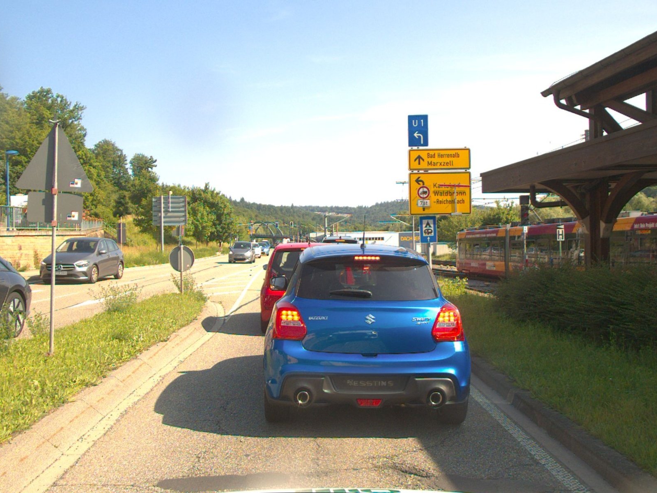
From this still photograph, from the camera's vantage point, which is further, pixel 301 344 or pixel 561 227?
pixel 561 227

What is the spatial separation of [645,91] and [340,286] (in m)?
8.73

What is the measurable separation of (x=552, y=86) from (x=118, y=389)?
987 centimetres

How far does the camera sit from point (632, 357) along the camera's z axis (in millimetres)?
7937

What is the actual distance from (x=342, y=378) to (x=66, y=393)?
96.4 inches

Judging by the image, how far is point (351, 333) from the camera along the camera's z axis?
17.2 feet

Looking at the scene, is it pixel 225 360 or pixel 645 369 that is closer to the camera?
pixel 645 369

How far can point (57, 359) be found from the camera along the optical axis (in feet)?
23.5

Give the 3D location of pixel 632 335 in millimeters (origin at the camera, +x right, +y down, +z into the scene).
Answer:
(3845, 1071, 8503)

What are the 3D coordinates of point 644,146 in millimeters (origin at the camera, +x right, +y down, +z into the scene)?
(4210, -1278, 8942)

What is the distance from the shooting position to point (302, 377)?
519 cm

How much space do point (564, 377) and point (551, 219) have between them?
101 feet

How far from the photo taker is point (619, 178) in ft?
42.5

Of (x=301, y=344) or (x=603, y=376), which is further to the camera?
(x=603, y=376)

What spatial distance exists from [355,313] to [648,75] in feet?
27.8

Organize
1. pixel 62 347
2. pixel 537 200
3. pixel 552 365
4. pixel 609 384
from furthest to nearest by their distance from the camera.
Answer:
1. pixel 537 200
2. pixel 62 347
3. pixel 552 365
4. pixel 609 384

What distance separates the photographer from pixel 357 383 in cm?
526

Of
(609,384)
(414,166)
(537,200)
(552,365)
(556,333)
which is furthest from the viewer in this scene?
(414,166)

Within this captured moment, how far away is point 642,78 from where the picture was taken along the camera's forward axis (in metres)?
11.4

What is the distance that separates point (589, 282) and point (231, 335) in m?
5.50

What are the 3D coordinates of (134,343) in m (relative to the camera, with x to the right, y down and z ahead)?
(-2.51, 1.19, 8.51)

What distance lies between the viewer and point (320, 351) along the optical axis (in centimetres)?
527

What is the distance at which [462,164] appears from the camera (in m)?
19.3
